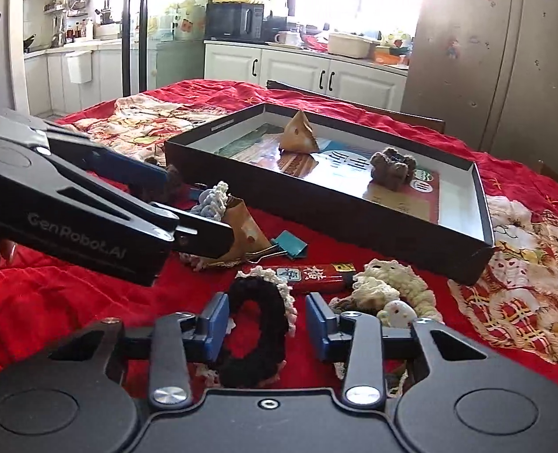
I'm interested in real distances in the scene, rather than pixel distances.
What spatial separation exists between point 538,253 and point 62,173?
1.383ft

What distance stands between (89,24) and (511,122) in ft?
12.848

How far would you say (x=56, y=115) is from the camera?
2.906m

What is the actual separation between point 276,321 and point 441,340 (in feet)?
0.222

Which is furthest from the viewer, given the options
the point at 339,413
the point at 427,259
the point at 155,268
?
the point at 427,259

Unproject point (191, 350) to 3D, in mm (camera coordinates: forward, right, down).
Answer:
(88, -25, 36)

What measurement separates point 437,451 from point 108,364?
0.225 ft

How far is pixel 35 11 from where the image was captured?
240.9 cm

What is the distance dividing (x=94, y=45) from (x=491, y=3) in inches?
112.71

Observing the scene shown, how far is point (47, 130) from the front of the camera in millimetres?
153

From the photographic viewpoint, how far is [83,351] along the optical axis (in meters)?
0.070

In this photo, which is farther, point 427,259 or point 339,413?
point 427,259

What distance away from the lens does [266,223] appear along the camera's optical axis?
284 millimetres

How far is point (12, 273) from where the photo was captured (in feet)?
0.617

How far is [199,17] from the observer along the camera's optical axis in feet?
6.429

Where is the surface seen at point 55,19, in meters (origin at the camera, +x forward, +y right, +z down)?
(2.634, -2.640, -2.458)

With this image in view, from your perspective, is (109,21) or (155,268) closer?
(155,268)

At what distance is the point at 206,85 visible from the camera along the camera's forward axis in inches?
27.58

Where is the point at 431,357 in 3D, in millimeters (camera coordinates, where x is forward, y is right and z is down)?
(68, 36, 31)

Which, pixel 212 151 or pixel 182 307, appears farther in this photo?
pixel 212 151

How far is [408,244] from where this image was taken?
24.6cm

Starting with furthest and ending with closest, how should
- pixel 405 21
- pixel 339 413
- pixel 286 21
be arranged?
pixel 286 21 → pixel 405 21 → pixel 339 413

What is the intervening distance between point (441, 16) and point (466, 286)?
131.4 centimetres
